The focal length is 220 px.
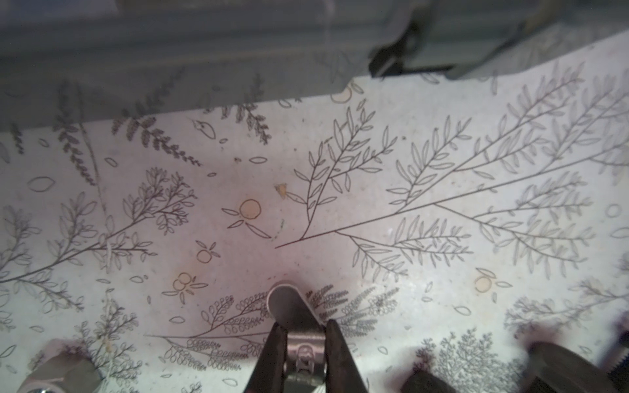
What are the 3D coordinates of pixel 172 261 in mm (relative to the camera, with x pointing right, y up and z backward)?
(-57, -22, -94)

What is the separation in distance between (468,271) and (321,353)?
2.86 inches

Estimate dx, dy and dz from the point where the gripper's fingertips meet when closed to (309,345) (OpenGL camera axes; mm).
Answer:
(2, 0, 7)

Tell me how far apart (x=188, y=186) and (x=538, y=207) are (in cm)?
14.8

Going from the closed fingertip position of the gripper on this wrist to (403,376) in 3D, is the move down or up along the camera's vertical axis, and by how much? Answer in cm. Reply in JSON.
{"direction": "down", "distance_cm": 2.5}

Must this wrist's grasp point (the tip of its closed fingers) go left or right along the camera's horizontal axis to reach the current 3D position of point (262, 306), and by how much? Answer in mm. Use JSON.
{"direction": "left", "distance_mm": 18}

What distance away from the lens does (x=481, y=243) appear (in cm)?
9.6

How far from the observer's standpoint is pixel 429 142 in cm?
8.9

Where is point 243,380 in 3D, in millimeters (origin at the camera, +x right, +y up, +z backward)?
(-29, -76, -103)

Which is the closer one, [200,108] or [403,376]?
[200,108]

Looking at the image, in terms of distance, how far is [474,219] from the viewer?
0.094 meters

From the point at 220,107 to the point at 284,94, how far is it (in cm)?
2.7

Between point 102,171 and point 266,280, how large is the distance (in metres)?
0.078

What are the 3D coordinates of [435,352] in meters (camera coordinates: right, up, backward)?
(0.061, -0.065, -0.104)

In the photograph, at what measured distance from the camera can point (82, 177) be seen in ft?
0.289

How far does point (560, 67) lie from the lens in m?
0.086

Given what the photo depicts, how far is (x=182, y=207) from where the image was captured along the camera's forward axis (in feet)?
0.298

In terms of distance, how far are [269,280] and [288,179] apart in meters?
0.042

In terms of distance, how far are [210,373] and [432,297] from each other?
107 millimetres

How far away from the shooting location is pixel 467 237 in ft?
0.313

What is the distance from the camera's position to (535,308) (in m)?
0.101

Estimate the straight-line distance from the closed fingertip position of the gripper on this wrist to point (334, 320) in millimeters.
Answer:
14

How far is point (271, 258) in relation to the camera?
0.095 m
